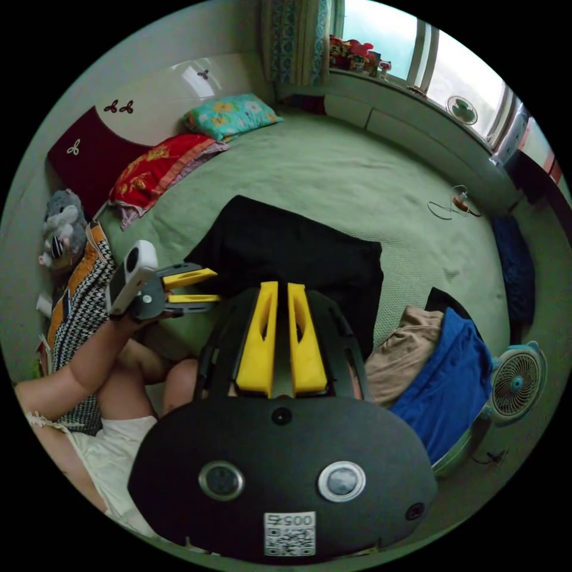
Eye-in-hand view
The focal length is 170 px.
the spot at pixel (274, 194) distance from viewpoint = 0.561 m
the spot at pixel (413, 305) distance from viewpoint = 0.419 m
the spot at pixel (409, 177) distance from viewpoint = 0.686 m
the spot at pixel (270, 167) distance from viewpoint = 0.636 m
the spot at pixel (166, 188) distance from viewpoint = 0.602 m
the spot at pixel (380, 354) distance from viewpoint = 0.317 m
